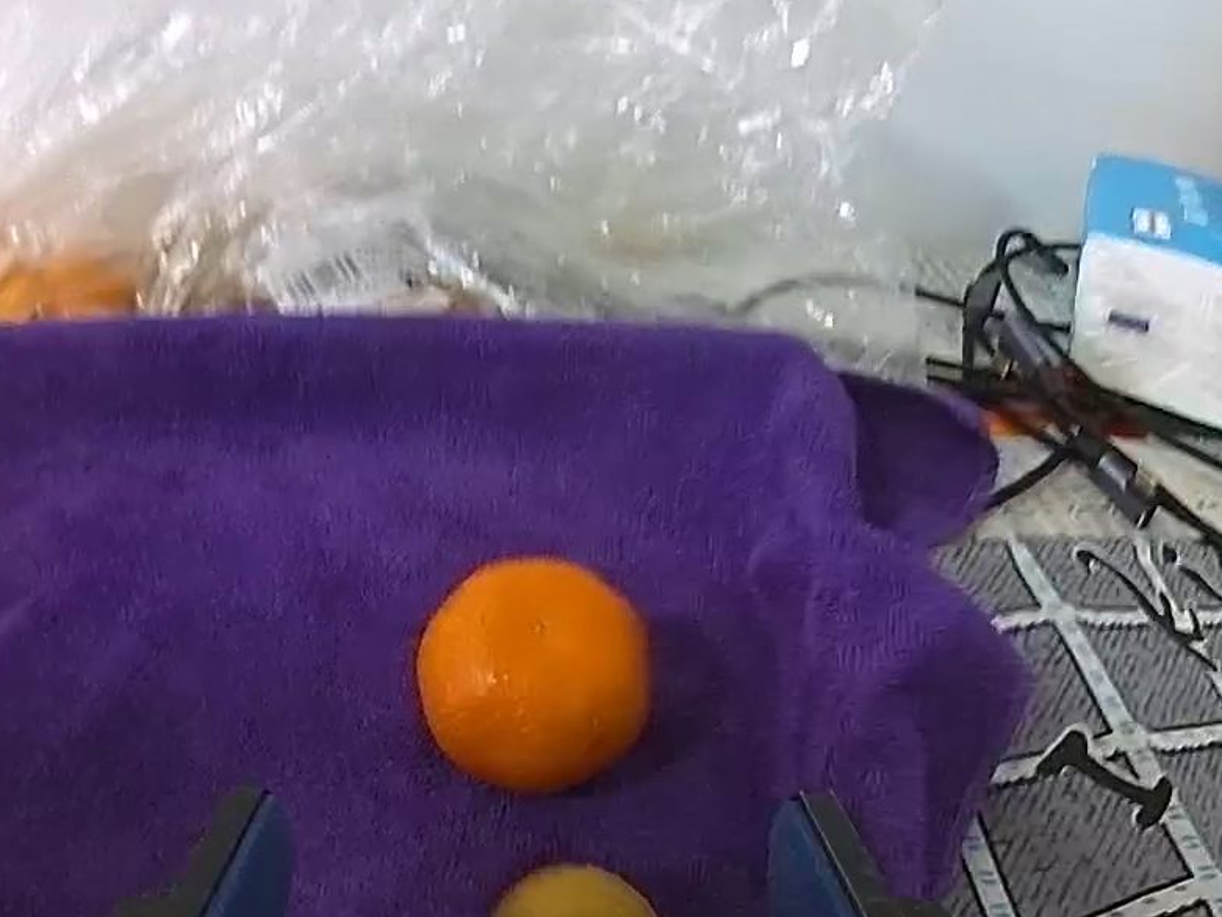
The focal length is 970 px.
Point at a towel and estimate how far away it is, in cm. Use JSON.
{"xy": [89, 578], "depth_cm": 22.6}
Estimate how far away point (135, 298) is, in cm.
31.4
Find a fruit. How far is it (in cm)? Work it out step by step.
Location: (532, 664)
Edge pixels: (533, 557), (533, 794)
Size in the image = 794 - 557 = 237 px
Physical size ≈ 4.1 cm
Distance from the camera = focal length · physical size / size in the image = 970 · 4.1 / 237 = 16.8 cm
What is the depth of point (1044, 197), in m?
0.39
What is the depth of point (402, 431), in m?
0.26
